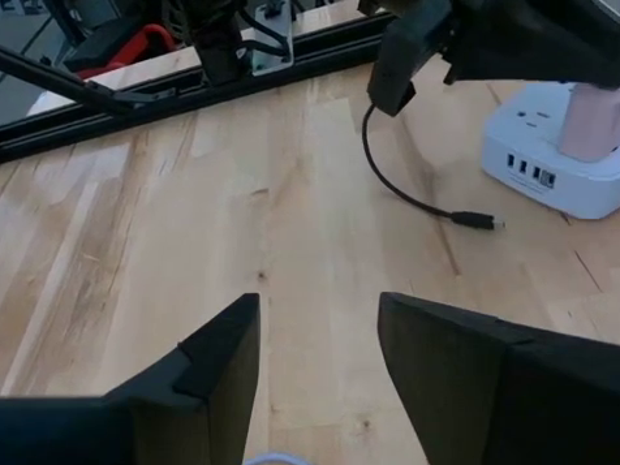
Suppose a robot drags the white power hub a little to the left. Relative to the image, is that away from the centre or toward the centre?
Toward the centre.
The white power hub never gets reached by a sideways scan starting at the image centre if the scan goes which way, right or left?
Left.
Going by the picture, should the pale pink adapter block at pixel [602, 112] be shifted right or left to make it more off-centre?
Right.
